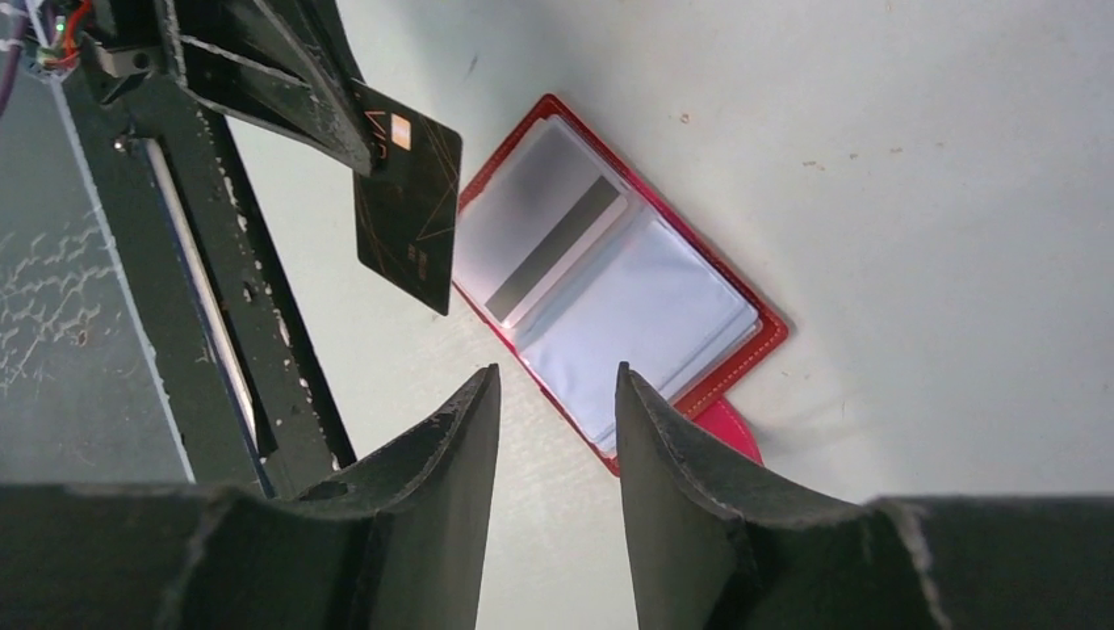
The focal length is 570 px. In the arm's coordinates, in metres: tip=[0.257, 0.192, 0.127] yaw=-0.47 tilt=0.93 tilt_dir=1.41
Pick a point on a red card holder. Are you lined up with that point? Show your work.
Red card holder: pixel (702, 403)
Going straight down, the gripper lands at: (650, 348)
Error right in the image ≈ 0.022 m
Error up in the image ≈ -0.024 m
Image right, in the arm's axes = (cos(yaw), sin(yaw)) = (cos(-0.47), sin(-0.47)) = (0.892, -0.453)
Image up, in the arm's axes = (-sin(yaw), cos(yaw)) = (0.453, 0.892)
Move = error right × image right + error up × image up = 0.022 × (0.892, -0.453) + (-0.024) × (0.453, 0.892) = (0.009, -0.031) m
New position = tip + move = (0.257, 0.192) + (0.009, -0.031) = (0.266, 0.161) m
Distance to move = √(0.009² + (-0.031)²) = 0.032 m
Lined up (within 0.02 m)? 0.032 ≥ 0.02, so no
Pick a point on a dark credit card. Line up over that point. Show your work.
Dark credit card: pixel (407, 193)
Going straight down, the gripper lands at: (650, 348)
Error right in the image ≈ -0.077 m
Error up in the image ≈ 0.062 m
Image right, in the arm's axes = (cos(yaw), sin(yaw)) = (cos(-0.47), sin(-0.47)) = (0.892, -0.453)
Image up, in the arm's axes = (-sin(yaw), cos(yaw)) = (0.453, 0.892)
Move = error right × image right + error up × image up = -0.077 × (0.892, -0.453) + 0.062 × (0.453, 0.892) = (-0.041, 0.090) m
New position = tip + move = (0.257, 0.192) + (-0.041, 0.090) = (0.216, 0.282) m
Distance to move = √((-0.041)² + 0.090²) = 0.099 m
Lined up already (within 0.02 m)? 0.099 ≥ 0.02, so no
